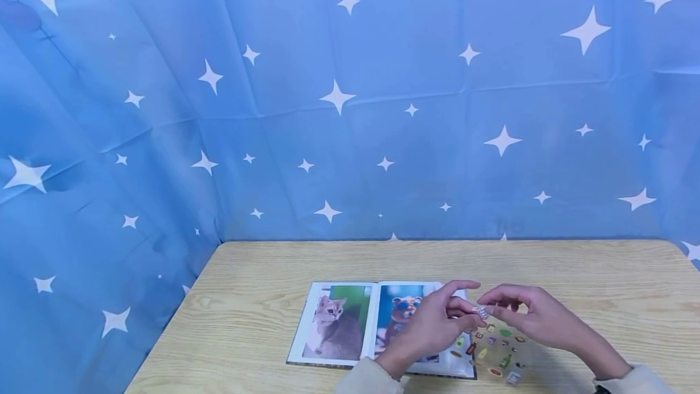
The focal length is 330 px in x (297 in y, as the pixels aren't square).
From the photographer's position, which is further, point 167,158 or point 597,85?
point 167,158

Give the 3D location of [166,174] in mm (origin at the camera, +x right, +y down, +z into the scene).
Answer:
(-360, -50, 668)

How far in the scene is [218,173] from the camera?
71.6cm

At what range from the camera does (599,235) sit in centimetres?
64.3

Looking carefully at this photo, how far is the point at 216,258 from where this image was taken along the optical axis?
30.79 inches

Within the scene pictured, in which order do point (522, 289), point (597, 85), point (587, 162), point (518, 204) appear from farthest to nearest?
1. point (518, 204)
2. point (587, 162)
3. point (597, 85)
4. point (522, 289)

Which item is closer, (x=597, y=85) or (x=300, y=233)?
(x=597, y=85)

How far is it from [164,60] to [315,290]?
1.785 feet

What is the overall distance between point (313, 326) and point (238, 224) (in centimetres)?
33.6

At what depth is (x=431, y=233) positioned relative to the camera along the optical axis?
712 mm

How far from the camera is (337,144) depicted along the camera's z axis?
0.62 meters

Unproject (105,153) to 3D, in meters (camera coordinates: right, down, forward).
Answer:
(-0.400, -0.080, 0.563)

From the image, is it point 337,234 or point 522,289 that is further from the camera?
point 337,234

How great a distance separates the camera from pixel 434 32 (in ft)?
1.58

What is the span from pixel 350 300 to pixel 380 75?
1.478 ft

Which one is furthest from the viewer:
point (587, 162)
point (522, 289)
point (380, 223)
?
point (380, 223)

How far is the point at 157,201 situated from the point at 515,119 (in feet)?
2.22

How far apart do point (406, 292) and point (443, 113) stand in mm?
365

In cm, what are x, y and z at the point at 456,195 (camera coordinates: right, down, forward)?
(21.5, -0.4, 64.6)

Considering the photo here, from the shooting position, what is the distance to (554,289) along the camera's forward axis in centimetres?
57.5

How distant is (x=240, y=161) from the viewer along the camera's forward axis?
2.199 ft

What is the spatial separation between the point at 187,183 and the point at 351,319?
1.508 feet

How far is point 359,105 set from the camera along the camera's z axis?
0.56m
